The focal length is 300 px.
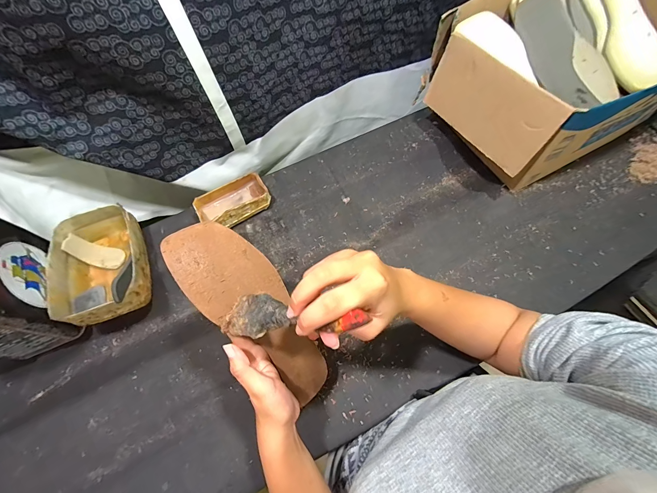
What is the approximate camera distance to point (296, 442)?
309mm

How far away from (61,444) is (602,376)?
633 millimetres

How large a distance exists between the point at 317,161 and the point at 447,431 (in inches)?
19.39

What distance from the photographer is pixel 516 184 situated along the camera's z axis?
20.29 inches

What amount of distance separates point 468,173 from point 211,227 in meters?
0.522

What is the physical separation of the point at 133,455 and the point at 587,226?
0.786m

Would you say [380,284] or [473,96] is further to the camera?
[473,96]

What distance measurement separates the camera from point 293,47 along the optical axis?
23.80 inches

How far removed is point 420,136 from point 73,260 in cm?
67.4

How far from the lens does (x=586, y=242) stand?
489 millimetres

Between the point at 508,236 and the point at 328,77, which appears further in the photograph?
the point at 328,77

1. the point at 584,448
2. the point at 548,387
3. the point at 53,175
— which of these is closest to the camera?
the point at 584,448

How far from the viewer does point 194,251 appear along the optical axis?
0.296m

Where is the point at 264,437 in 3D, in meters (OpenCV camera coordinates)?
(-0.063, 0.188, 0.291)

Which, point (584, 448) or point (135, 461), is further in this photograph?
point (135, 461)

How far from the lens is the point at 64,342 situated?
465 mm

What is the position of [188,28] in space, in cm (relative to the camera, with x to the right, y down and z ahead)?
(-22.0, -34.1, 46.4)

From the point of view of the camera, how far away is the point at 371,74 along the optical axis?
76.3cm

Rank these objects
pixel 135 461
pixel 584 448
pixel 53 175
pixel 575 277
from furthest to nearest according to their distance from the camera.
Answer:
pixel 53 175 > pixel 575 277 > pixel 135 461 > pixel 584 448

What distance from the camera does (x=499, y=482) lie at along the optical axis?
0.642 feet

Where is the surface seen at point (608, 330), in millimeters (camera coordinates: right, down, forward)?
(236, 71, 250)

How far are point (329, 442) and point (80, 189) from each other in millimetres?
712

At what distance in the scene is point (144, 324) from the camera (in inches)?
20.09
